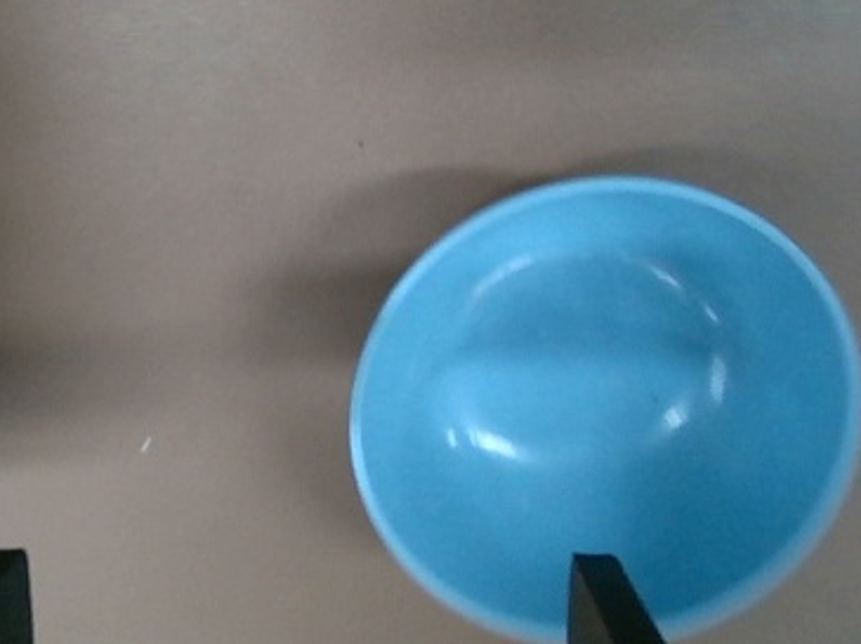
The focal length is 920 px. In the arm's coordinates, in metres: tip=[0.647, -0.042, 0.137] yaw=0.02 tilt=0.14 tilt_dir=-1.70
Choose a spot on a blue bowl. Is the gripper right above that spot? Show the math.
Blue bowl: at (614, 369)
Going straight down, the gripper lands at: (332, 361)
Error right in the picture ~ 0.088 m
Error up in the picture ~ -0.001 m
Picture right, in the arm's axes = (cos(yaw), sin(yaw)) = (cos(0.02), sin(0.02)) = (1.000, 0.020)
Picture up, in the arm's axes = (-sin(yaw), cos(yaw)) = (-0.020, 1.000)
Move = error right * picture right + error up * picture up = 0.088 * (1.000, 0.020) + (-0.001) * (-0.020, 1.000) = (0.088, 0.001) m
Goal = tip + move = (0.647, -0.042) + (0.088, 0.001) = (0.735, -0.041) m
Length of the move = sqrt(0.088**2 + 0.001**2) = 0.088 m
Lined up (within 0.02 m)? 0.088 >= 0.02, so no
